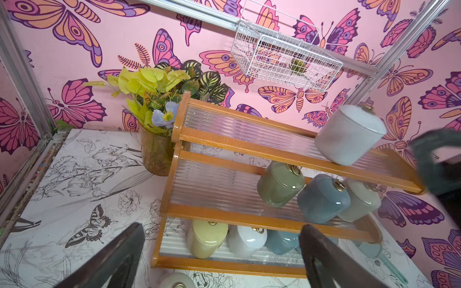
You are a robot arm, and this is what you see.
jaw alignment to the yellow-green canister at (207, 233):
left 3.2 cm / down 21.4 cm
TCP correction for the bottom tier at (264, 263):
right 10.9 cm / down 36.2 cm
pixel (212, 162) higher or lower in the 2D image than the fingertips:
higher
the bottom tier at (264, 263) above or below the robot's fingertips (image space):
below
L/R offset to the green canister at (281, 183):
right 11.1 cm
